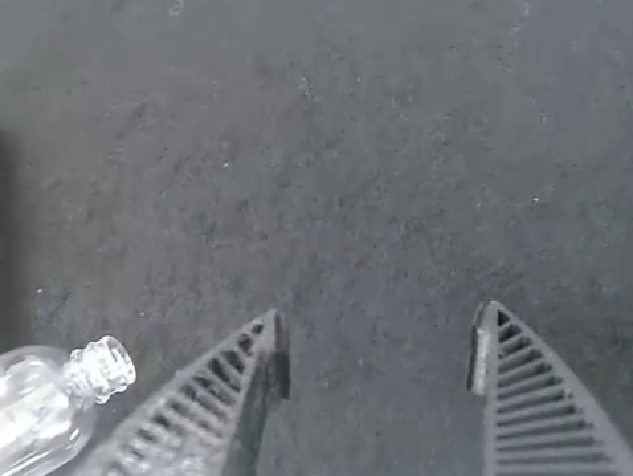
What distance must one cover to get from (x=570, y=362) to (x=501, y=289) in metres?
0.034

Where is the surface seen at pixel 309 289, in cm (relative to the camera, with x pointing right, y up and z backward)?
(-0.3, -2.0, -22.9)

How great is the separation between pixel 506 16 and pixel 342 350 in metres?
0.170

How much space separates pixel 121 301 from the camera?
0.245 m

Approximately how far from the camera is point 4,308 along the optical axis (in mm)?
255

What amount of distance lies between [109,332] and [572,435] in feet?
0.619

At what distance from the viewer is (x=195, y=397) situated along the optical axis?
0.349 feet

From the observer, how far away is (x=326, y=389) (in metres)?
0.210

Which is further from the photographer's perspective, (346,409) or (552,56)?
(552,56)

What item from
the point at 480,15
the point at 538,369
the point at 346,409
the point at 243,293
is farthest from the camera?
the point at 480,15

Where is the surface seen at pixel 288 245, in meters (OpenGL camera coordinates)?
(-0.011, -0.003, -0.240)

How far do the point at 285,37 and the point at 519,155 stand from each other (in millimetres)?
129

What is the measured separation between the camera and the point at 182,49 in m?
0.307

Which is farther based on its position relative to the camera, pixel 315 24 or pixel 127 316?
pixel 315 24

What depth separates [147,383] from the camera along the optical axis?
22.5 cm

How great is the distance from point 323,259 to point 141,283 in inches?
2.99

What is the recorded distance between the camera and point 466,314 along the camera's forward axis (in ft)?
0.695

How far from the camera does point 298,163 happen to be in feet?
0.849

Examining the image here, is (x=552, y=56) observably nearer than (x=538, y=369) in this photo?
No

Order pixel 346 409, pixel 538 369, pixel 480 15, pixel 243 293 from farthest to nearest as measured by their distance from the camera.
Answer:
pixel 480 15
pixel 243 293
pixel 346 409
pixel 538 369

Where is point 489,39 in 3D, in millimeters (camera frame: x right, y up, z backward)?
(77, 89, -269)

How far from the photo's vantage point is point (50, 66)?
323mm

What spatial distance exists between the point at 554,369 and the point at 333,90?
0.625 feet
